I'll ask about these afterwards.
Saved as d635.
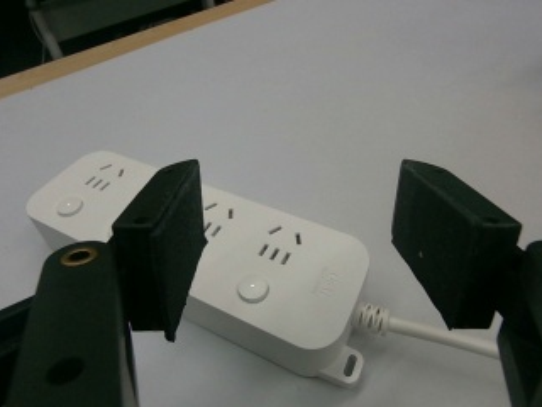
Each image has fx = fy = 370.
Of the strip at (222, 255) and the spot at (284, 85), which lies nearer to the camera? The strip at (222, 255) is the nearer one.
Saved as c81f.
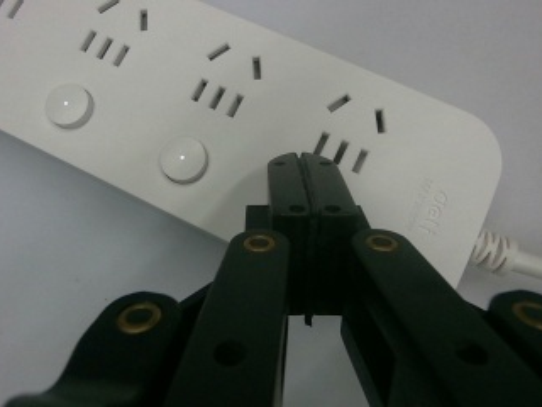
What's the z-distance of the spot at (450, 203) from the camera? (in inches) 4.2 inches, roughly.
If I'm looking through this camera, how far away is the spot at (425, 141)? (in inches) Around 4.4 inches.
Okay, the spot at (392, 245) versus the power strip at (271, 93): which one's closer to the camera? It looks like the spot at (392, 245) is nearer.
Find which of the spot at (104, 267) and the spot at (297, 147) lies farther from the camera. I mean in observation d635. It would be the spot at (297, 147).
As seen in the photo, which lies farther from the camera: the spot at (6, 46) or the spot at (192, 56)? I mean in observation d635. I think the spot at (6, 46).
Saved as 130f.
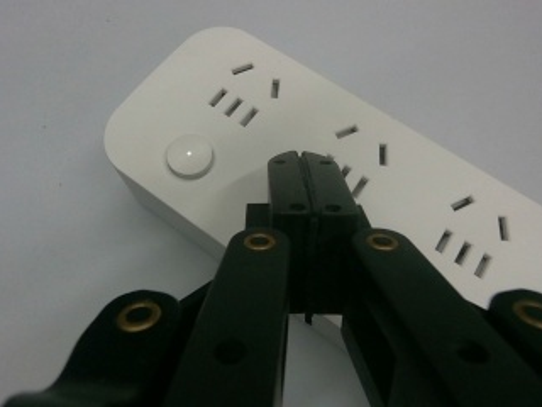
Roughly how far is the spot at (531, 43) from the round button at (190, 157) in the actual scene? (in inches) It comes to 6.9 inches.
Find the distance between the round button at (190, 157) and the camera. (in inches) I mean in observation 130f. Approximately 4.4 inches.
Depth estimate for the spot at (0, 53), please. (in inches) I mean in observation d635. Estimated at 53.4 inches.
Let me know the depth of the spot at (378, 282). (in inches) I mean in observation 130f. The spot at (378, 282) sits about 2.6 inches away.
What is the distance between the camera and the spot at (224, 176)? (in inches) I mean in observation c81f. The depth is 4.4 inches.
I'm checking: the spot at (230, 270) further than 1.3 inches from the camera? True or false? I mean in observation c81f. True
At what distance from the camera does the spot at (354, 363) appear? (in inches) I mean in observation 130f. Somewhere near 3.1 inches.
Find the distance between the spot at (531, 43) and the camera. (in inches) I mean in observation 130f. Roughly 6.9 inches from the viewpoint.
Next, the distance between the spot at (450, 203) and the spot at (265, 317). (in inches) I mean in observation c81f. It's about 2.9 inches.
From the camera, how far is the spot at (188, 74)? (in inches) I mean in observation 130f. 5.0 inches from the camera.
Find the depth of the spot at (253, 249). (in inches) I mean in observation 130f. 2.9 inches, roughly.
